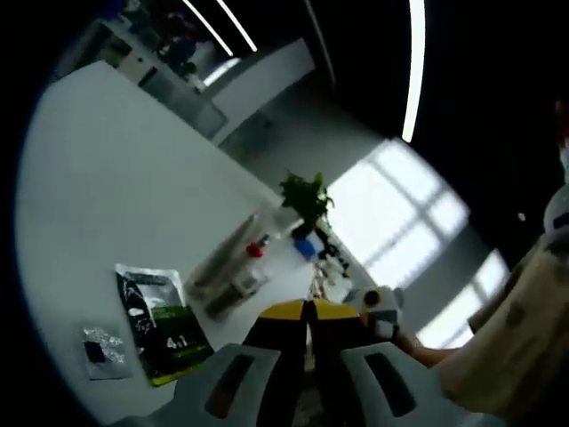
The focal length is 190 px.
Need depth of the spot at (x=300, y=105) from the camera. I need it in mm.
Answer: 2955 millimetres.
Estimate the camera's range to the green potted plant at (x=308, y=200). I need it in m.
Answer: 1.089 metres.
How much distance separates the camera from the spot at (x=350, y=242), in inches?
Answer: 92.1 inches.
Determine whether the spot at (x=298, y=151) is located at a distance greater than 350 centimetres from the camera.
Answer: No.
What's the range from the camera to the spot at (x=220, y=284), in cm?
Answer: 27.3 centimetres.
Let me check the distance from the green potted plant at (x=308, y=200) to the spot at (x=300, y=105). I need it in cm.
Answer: 268.8 centimetres.
